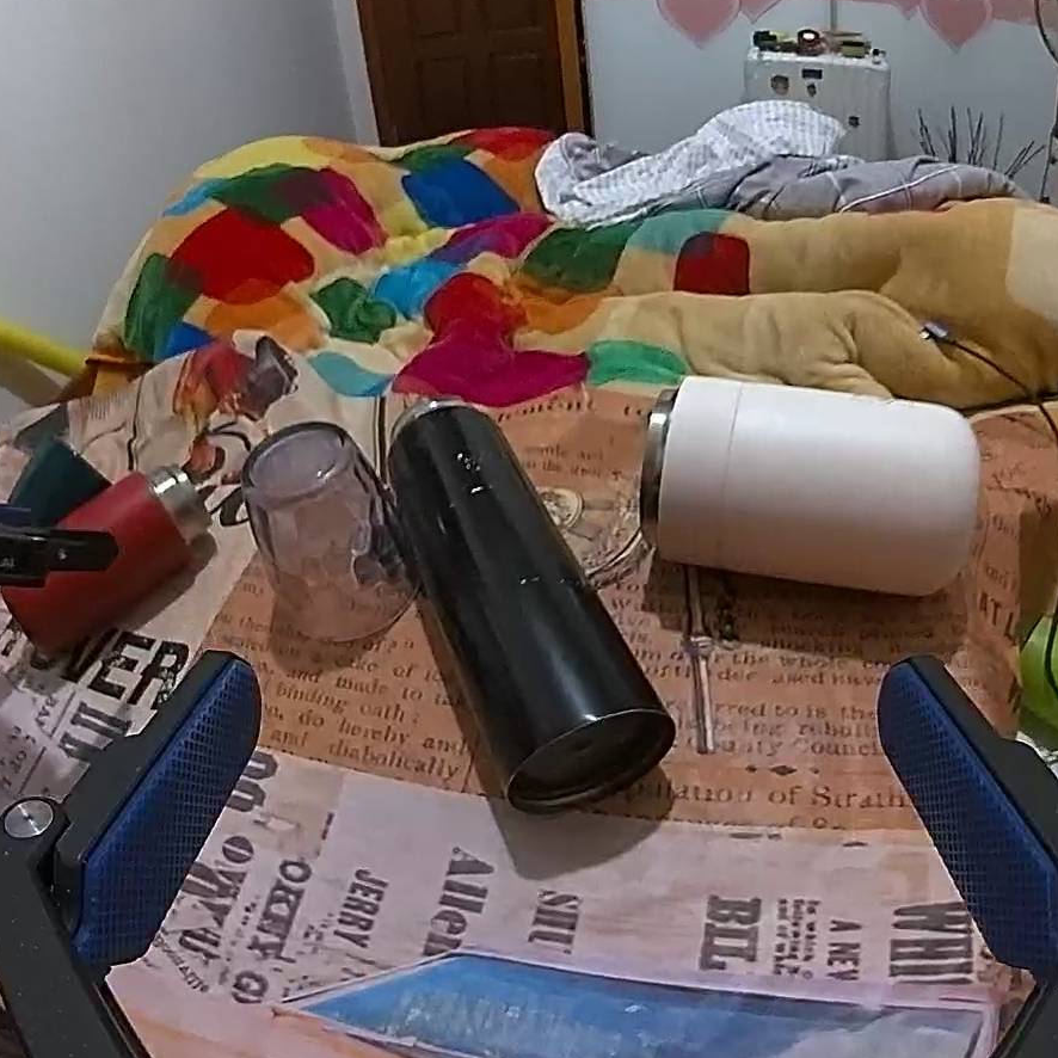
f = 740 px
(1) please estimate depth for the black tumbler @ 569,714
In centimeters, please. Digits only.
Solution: 22.4
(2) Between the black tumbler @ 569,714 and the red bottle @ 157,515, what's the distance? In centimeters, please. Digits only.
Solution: 25.8
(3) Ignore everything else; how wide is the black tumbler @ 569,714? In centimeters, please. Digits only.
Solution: 6.2
